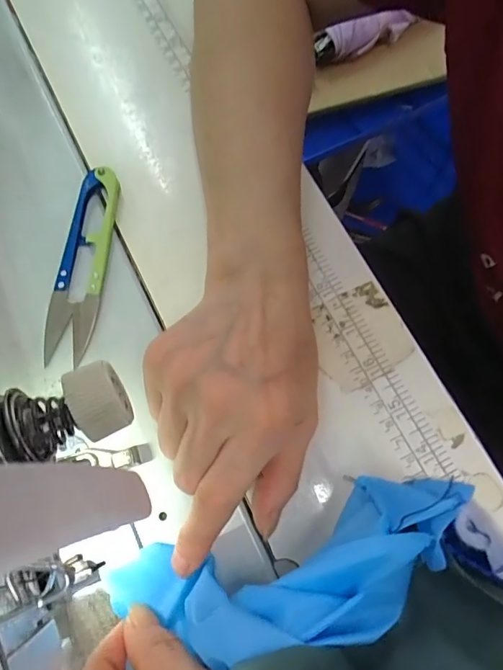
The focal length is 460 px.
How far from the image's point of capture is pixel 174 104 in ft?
0.983

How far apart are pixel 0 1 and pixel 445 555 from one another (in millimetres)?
430

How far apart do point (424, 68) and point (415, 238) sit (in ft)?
1.197

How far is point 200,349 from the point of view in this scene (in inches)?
7.86

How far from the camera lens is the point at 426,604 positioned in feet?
0.612

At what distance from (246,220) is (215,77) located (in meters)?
0.086

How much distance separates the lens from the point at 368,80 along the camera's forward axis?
628 mm

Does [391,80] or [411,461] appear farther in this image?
[391,80]

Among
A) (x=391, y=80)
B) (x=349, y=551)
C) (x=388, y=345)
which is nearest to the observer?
(x=349, y=551)

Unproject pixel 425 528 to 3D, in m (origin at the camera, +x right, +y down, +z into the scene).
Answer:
(0.060, 0.067, 0.159)

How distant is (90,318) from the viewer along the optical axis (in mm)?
252

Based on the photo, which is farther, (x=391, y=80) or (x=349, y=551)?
(x=391, y=80)

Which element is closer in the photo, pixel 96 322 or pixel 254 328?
pixel 254 328

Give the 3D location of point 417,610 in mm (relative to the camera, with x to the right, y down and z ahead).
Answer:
(67, 111, 187)

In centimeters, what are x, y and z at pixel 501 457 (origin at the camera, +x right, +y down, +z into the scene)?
(21.0, 10.2, 38.7)

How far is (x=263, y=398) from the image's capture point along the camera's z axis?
185 millimetres

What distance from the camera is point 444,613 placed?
0.182m

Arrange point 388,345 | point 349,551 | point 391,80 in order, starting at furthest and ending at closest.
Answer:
1. point 391,80
2. point 388,345
3. point 349,551

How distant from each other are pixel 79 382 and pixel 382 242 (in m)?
0.401

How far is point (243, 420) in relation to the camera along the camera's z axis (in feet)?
0.600

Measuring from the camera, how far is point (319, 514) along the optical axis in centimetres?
22.4

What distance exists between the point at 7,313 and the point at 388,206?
1006 millimetres

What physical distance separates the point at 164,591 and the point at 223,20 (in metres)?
0.310
